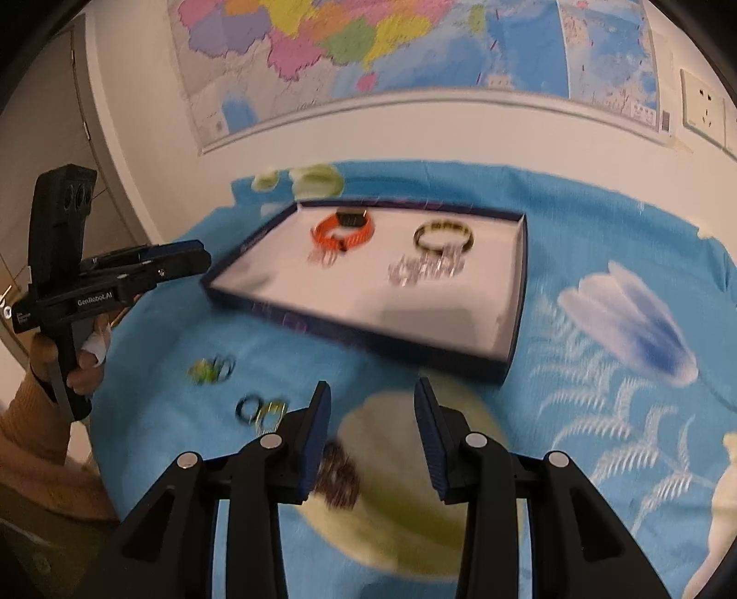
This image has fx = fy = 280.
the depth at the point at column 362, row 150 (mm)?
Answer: ~394 mm
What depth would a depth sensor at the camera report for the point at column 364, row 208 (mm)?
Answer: ~325 mm
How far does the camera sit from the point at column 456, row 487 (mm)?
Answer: ~63 mm
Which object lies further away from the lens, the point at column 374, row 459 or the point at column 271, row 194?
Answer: the point at column 271, row 194
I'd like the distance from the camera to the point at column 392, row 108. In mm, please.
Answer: ~322 mm
